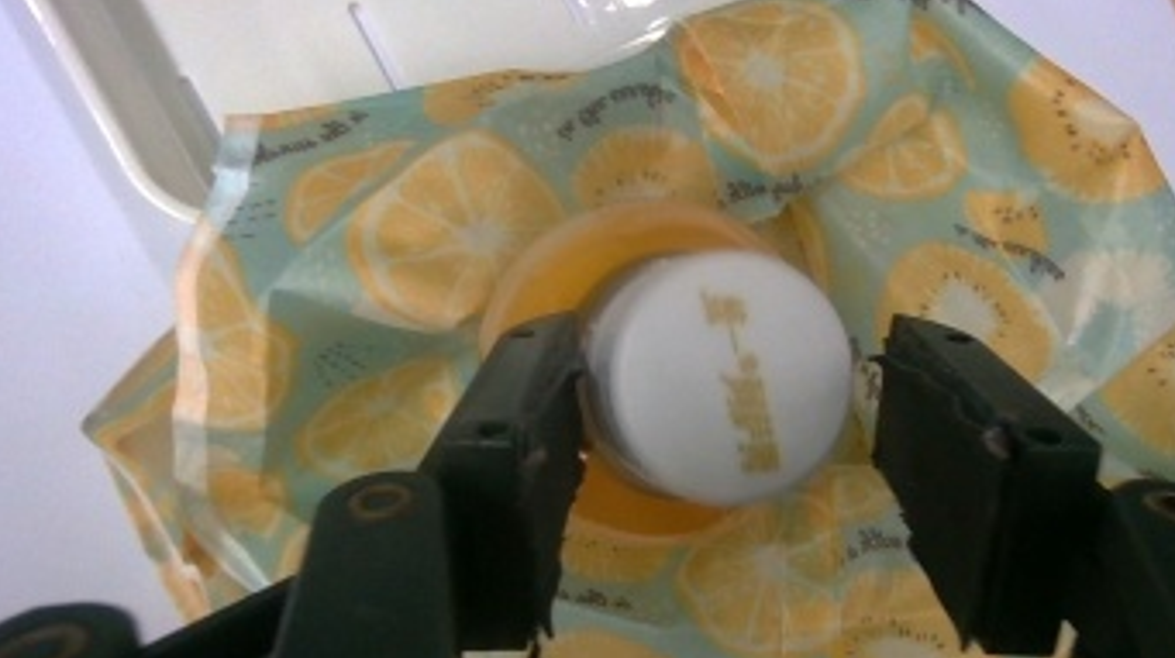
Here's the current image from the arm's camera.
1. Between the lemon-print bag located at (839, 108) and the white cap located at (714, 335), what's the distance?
12.7 cm
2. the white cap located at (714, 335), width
3.4 cm
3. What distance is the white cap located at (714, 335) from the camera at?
9.5 cm
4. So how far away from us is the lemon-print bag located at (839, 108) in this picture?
19.8 cm
